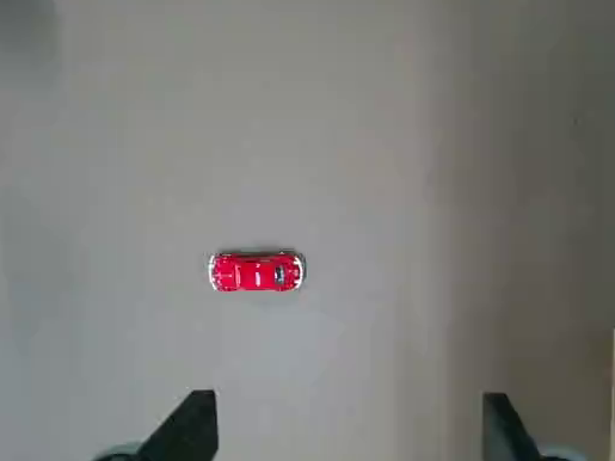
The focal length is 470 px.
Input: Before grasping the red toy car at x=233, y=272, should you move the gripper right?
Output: no
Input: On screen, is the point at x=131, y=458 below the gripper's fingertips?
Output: yes
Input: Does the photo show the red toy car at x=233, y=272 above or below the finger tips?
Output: above
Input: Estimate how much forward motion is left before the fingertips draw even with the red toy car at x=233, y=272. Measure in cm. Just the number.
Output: 40.6
